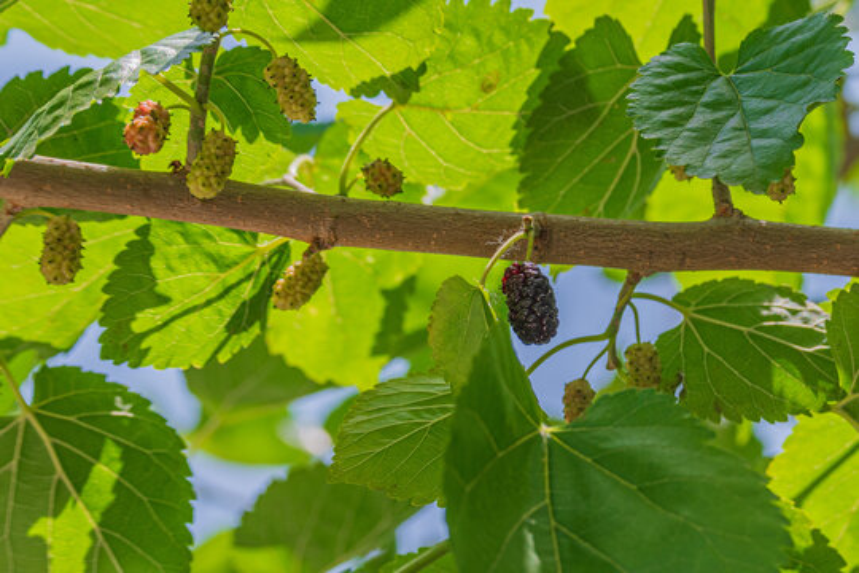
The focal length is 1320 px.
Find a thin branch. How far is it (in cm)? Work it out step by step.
Position in the image: (201, 101)
Endpoints: (190, 164), (217, 38)
Apparent size = √((217 - 190)² + (164 - 38)²) = 129 px
True size ≈ 3.3 cm
Distance = focal length × true size / apparent size = 1320 × 3.3 / 129 = 33.8 cm
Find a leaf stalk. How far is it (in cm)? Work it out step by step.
Position in the image: (358, 145)
Endpoints: (341, 194), (392, 102)
Apparent size = √((392 - 341)² + (194 - 102)²) = 105 px
True size ≈ 2.9 cm
Distance = focal length × true size / apparent size = 1320 × 2.9 / 105 = 36.5 cm
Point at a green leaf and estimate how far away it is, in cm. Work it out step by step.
Position in the image: (740, 101)
Endpoints: (646, 137), (850, 53)
Apparent size = √((850 - 646)² + (137 - 53)²) = 221 px
True size ≈ 5.5 cm
Distance = focal length × true size / apparent size = 1320 × 5.5 / 221 = 32.9 cm
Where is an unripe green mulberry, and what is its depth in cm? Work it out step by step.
Position in the image: (61, 250)
Endpoints: (58, 284), (66, 215)
Apparent size = √((66 - 58)² + (284 - 215)²) = 69 px
True size ≈ 1.8 cm
Distance = focal length × true size / apparent size = 1320 × 1.8 / 69 = 34.4 cm
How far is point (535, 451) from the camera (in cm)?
29.3
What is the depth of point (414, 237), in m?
0.341
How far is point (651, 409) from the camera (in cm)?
29.6
